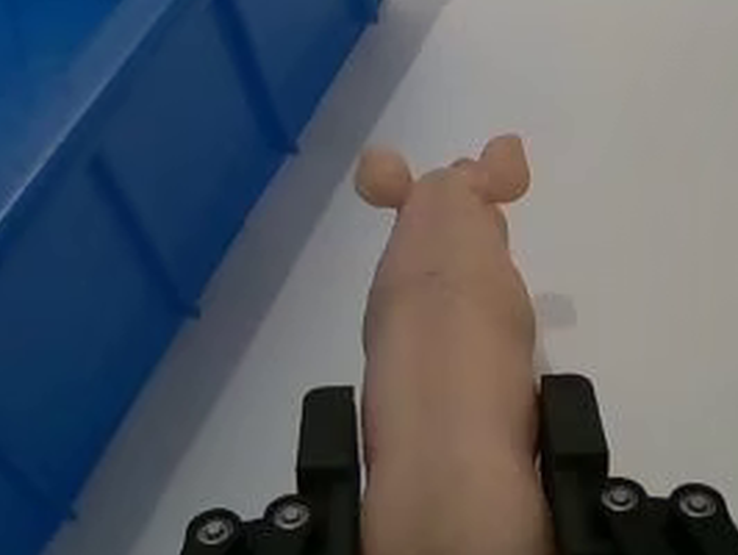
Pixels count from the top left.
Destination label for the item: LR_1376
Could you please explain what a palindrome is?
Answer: A palindrome is a word or phrase that reads the same forwards and backwards, such as "level".
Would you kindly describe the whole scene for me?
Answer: A pink toy pig, seen from above and behind, sits between the two black jaws of a gripper. A blue container with ribbed sides is on the left, and the background is a plain pale surface.
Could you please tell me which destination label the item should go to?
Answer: The item should go to the destination labelled LR_1376.
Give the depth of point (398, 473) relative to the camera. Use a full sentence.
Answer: The camera sees point (398, 473) at a depth of 158 mm.
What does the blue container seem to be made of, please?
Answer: It looks like plastic.
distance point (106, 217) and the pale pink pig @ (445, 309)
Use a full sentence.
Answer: In the real scene, point (106, 217) and the pale pink pig @ (445, 309) are separated by 68 mm, point to point.
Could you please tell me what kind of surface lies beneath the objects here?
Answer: It is a plain, smooth, whitish surface.
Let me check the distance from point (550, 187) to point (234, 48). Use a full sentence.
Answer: Going straight from point (550, 187) to point (234, 48) covers 77 mm.
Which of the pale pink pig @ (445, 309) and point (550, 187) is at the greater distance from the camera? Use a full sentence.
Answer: Of the pale pink pig @ (445, 309) and point (550, 187), the one with the larger depth is point (550, 187).
